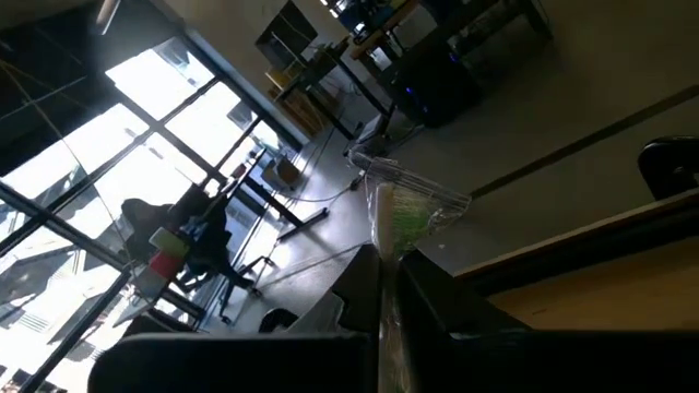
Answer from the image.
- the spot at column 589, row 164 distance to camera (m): 1.5
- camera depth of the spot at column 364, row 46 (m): 2.9
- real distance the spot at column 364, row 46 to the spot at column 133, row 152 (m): 2.7
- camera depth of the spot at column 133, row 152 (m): 3.7
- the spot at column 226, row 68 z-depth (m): 4.6
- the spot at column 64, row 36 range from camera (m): 3.6
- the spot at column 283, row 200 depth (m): 4.0
